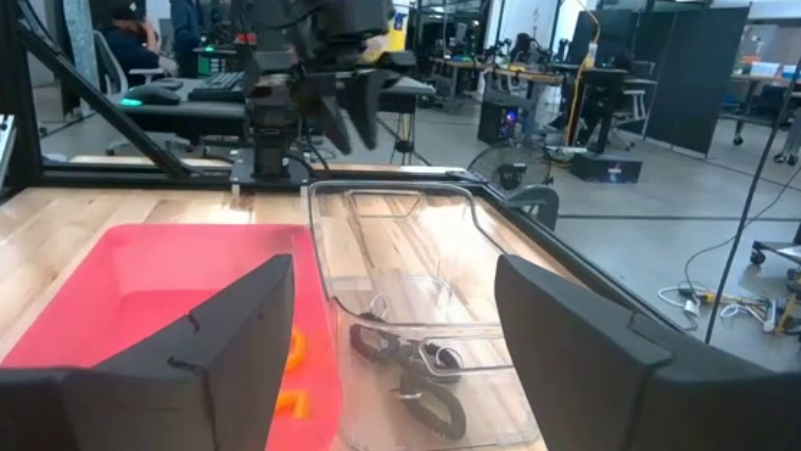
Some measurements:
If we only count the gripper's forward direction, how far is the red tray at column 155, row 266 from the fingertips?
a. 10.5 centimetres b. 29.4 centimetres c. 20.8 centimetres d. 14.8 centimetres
b
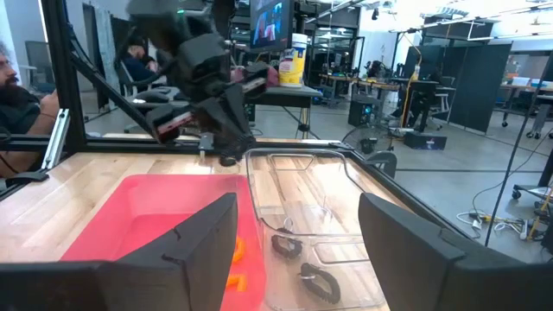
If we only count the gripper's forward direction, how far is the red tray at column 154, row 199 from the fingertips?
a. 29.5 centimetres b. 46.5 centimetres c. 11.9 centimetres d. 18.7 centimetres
a
